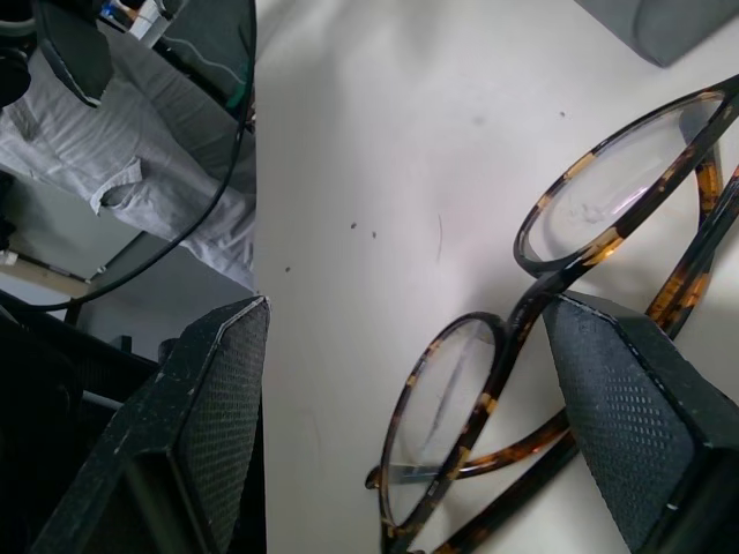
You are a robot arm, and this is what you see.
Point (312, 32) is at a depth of 0.30 metres.
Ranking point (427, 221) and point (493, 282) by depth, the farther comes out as point (427, 221).
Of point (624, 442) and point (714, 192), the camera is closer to point (624, 442).
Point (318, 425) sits 0.16 metres from the camera.
